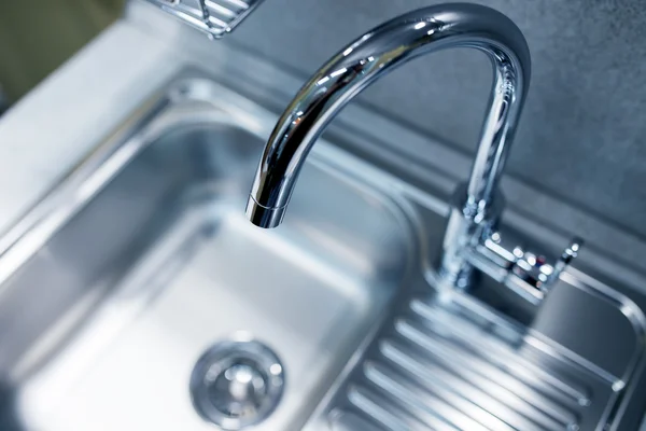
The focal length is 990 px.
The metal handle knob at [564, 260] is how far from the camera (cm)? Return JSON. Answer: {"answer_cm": 88.9}
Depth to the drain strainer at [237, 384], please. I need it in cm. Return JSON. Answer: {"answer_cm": 106.1}
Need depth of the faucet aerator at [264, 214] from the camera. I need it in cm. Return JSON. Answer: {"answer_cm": 73.6}
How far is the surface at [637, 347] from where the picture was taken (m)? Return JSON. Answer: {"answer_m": 0.938}
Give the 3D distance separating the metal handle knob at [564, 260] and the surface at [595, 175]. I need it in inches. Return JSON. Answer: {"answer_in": 4.2}
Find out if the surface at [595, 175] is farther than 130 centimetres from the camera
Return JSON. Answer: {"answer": false}
